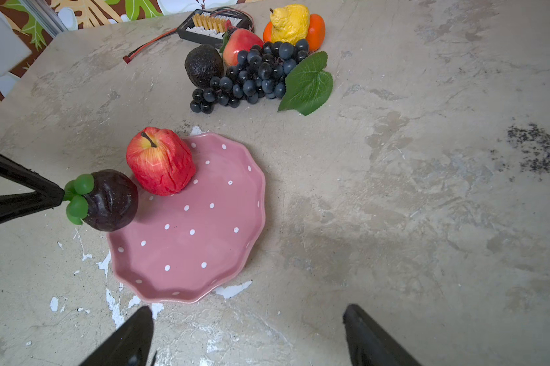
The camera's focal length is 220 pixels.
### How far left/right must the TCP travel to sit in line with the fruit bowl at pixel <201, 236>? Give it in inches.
Roughly 2.0 inches to the left for the fruit bowl at pixel <201, 236>.

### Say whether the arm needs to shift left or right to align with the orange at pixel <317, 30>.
right

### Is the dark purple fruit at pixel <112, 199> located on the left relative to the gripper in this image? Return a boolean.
True

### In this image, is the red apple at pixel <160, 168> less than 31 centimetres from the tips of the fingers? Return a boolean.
True

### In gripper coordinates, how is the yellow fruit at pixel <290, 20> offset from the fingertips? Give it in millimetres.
The TCP reaches the yellow fruit at pixel <290, 20> after a tool-frame translation of 56 millimetres to the right, 147 millimetres up and 293 millimetres forward.

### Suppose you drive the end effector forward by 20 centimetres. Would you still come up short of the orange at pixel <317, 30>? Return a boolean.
True

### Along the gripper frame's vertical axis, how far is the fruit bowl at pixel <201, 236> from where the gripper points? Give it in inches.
For the arm to point straight at the fruit bowl at pixel <201, 236>, its up/down shift in the gripper frame is 2.5 inches down.

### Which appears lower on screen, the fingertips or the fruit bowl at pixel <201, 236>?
The fingertips are lower in the photo.

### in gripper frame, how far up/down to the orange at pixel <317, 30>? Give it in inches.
In the end effector's frame, the vertical correction needed to align with the orange at pixel <317, 30> is 5.6 inches up.

